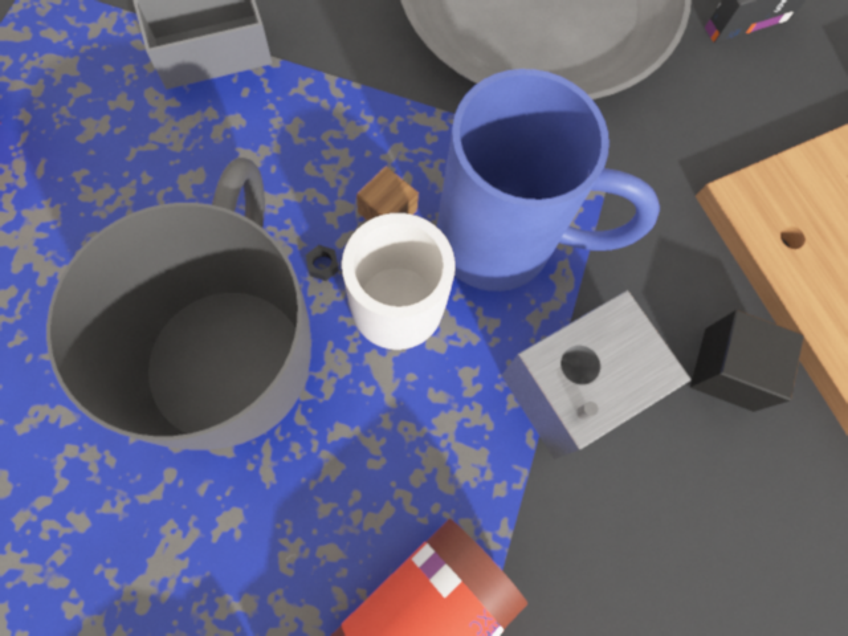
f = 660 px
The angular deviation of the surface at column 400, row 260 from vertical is 1°.
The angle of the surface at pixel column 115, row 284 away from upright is 3°.
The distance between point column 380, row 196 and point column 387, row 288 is 5 centimetres.
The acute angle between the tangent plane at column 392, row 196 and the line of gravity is 90°.
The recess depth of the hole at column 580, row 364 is 3 centimetres.
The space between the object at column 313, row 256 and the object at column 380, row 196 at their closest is 3 centimetres.
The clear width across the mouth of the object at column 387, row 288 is 4 centimetres.
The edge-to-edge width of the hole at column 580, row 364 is 2 centimetres.
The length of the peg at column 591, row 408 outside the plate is 1 centimetre.
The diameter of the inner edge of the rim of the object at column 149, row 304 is 9 centimetres.
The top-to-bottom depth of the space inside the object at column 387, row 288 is 5 centimetres.
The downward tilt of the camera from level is 72°.
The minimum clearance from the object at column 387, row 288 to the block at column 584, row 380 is 4 centimetres.
